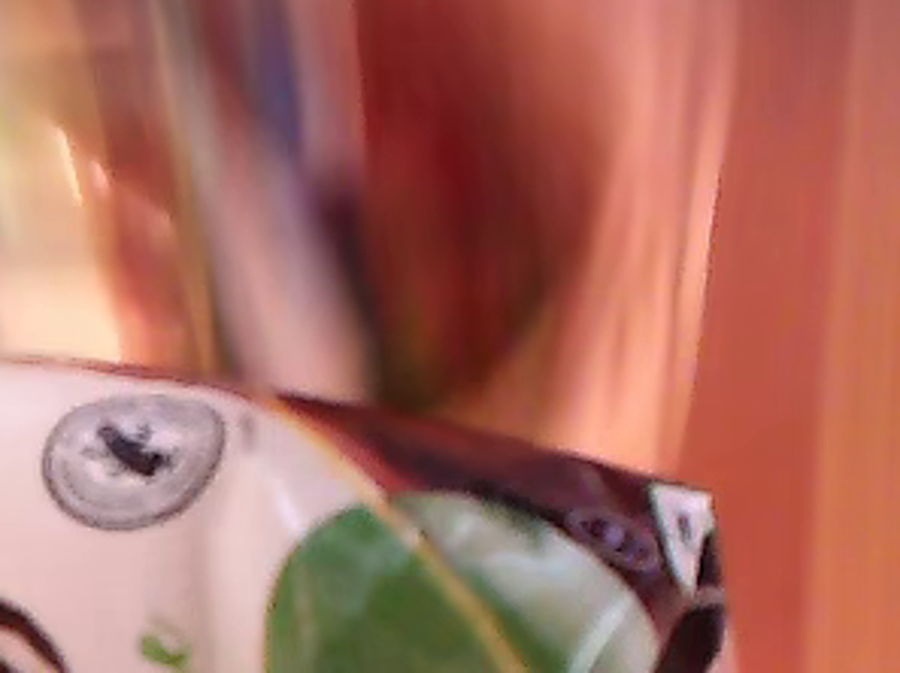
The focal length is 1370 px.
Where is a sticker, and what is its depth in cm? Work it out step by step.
Pixel: (128, 459)
Opposite edges: (43, 462), (216, 462)
Apparent size = 216 - 43 = 173 px
Physical size ≈ 1.3 cm
Depth = focal length * physical size / apparent size = 1370 * 1.3 / 173 = 10.3 cm
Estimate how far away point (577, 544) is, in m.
0.10
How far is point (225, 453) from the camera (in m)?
0.10
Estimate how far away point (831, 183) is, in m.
0.32
